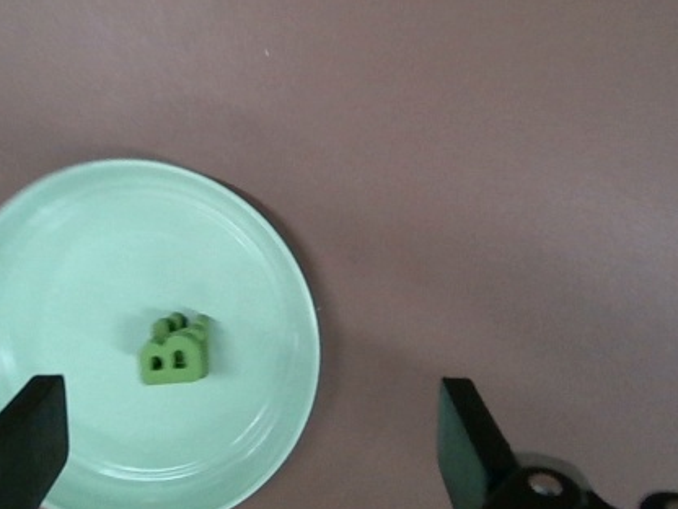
Do we move right or left to line up with the pale-green plate @ (26, 265)?
[A] right
[B] left
=> B
How far in the gripper's pointing direction does the pale-green plate @ (26, 265) lie beyond the fingertips?
[A] 35.6 centimeters
[B] 18.8 centimeters
=> B
